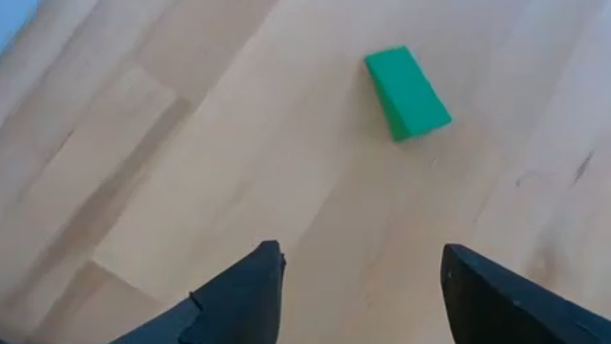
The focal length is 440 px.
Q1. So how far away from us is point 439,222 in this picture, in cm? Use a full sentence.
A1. Point 439,222 has a depth from the camera of 28.3 cm.

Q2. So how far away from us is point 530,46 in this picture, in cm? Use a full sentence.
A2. Point 530,46 has a depth from the camera of 31.0 cm.

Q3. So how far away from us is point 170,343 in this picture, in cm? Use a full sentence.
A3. Point 170,343 has a depth from the camera of 6.0 cm.

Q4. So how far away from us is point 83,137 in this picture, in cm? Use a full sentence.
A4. Point 83,137 has a depth from the camera of 25.1 cm.

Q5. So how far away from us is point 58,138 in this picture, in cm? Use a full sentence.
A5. Point 58,138 has a depth from the camera of 24.8 cm.

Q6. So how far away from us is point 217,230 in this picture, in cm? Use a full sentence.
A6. Point 217,230 has a depth from the camera of 25.8 cm.

